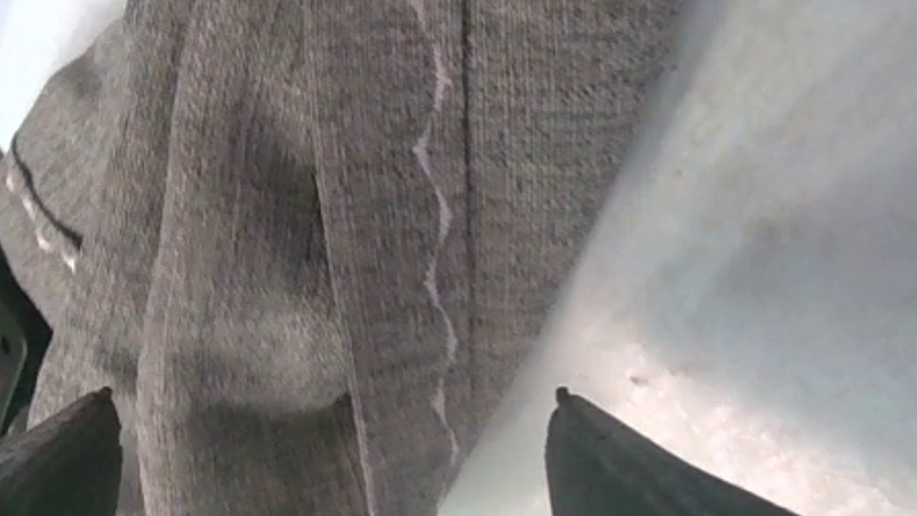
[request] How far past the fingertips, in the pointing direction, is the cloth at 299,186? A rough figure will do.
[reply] 0.04 m or so.
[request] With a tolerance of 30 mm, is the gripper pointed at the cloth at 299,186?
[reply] yes
